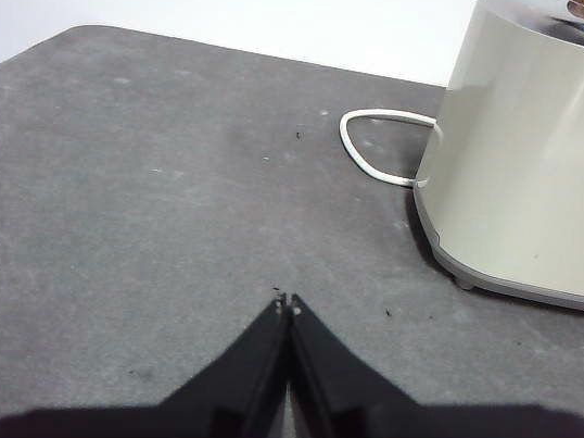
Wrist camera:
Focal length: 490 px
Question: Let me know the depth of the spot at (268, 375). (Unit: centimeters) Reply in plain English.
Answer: Maybe 9.6 centimeters.

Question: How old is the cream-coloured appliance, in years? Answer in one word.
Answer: Unknown

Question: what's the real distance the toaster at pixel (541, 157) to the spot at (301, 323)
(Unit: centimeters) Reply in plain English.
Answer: About 22.5 centimeters.

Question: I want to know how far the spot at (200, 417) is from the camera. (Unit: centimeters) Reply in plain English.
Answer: About 5.6 centimeters.

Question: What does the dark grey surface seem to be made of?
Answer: Stone or a stone-like material.

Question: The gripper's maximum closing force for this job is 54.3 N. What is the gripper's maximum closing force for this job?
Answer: 54.3 N

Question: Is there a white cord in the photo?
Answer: Yes, there is.

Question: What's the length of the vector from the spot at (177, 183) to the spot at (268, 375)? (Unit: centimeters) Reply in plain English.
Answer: It's about 32.9 centimeters.

